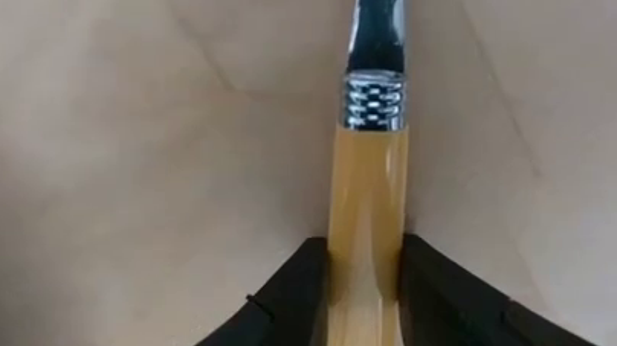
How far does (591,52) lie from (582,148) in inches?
0.78

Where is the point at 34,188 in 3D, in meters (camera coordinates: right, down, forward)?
(-0.059, 0.003, 0.106)

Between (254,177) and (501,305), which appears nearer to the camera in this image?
(501,305)

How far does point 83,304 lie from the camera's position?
0.120 metres

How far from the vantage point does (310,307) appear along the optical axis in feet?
0.234

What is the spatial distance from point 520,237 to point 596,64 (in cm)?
4.0

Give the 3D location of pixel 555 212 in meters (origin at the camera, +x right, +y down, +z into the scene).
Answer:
(0.054, 0.009, 0.106)

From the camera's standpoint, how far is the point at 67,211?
10.9cm

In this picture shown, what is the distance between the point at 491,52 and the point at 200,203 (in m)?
0.066

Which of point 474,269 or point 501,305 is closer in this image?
point 501,305

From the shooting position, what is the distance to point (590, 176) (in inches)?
4.01

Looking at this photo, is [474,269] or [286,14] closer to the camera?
[286,14]

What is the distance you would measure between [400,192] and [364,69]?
0.025m

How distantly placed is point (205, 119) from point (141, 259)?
0.039 meters

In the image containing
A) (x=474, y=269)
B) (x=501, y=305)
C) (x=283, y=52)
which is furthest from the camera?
(x=474, y=269)

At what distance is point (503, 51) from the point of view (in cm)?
9.1

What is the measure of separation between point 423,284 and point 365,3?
49 millimetres

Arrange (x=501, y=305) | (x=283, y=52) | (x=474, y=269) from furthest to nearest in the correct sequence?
(x=474, y=269), (x=283, y=52), (x=501, y=305)

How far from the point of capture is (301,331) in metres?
0.064

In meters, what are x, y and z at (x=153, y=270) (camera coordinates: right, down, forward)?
(-0.036, 0.023, 0.115)

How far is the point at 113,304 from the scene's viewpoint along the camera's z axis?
0.393 feet

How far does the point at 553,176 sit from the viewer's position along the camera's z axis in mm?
102

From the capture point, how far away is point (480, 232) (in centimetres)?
10.9
